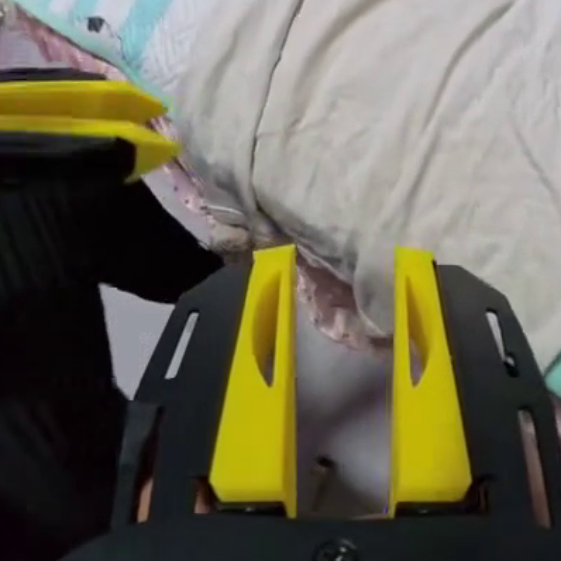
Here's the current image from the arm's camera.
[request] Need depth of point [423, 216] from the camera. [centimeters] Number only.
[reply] 18.5
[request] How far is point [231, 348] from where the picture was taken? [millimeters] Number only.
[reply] 86
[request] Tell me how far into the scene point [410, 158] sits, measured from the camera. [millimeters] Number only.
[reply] 185
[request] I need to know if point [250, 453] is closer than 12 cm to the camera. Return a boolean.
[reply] true
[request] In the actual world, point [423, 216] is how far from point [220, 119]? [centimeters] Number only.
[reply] 14.6
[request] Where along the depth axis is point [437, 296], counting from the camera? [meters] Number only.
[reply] 0.092
